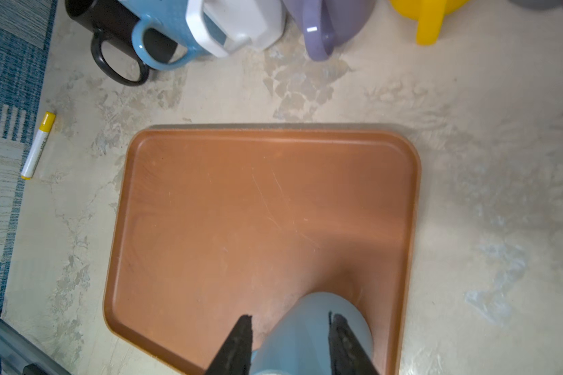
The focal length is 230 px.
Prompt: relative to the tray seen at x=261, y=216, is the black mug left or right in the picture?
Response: left

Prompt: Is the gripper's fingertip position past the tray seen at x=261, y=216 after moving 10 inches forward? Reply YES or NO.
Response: YES

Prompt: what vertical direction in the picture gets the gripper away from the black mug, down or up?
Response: down

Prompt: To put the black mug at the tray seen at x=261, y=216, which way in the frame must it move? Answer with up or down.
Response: down

